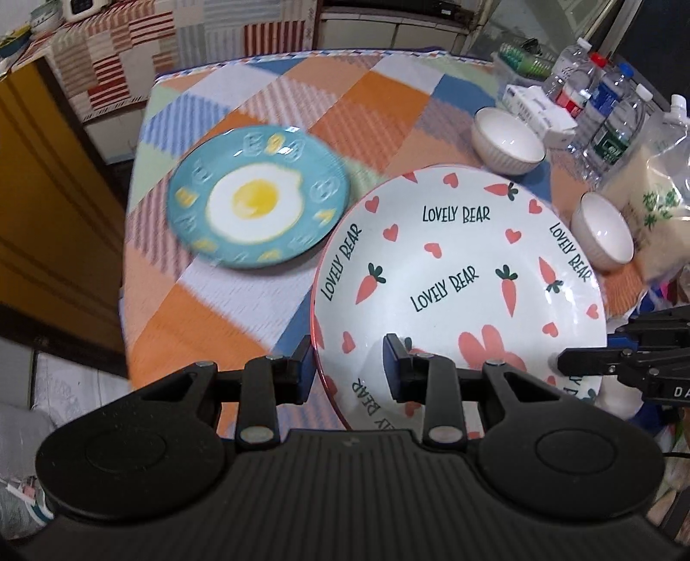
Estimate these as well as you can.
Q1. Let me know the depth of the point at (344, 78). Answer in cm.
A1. 48.7 cm

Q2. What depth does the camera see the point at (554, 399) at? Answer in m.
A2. 0.069 m

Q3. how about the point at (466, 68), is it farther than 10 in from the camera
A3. Yes

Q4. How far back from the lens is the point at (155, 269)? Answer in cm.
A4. 28.9 cm

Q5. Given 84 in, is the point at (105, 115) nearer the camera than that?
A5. Yes

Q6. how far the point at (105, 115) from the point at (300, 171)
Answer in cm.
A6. 129.0 cm

